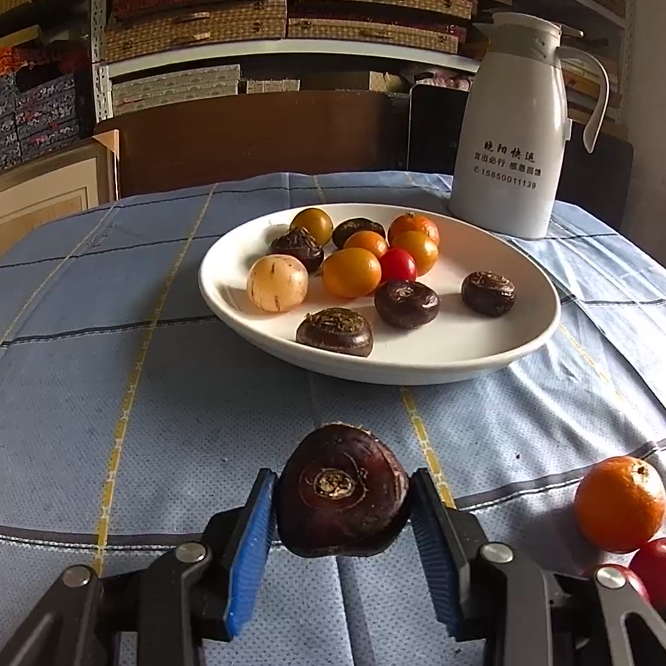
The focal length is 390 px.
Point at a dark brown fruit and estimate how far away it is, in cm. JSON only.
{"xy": [342, 485], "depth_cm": 11.1}
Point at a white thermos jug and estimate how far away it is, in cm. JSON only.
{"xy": [514, 134], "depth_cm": 34.7}
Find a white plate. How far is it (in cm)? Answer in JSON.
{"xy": [462, 345], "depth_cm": 23.8}
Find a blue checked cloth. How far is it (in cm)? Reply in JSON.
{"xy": [82, 414], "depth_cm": 19.2}
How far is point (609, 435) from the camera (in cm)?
19.7
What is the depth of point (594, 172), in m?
1.063
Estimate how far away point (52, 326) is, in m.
0.252
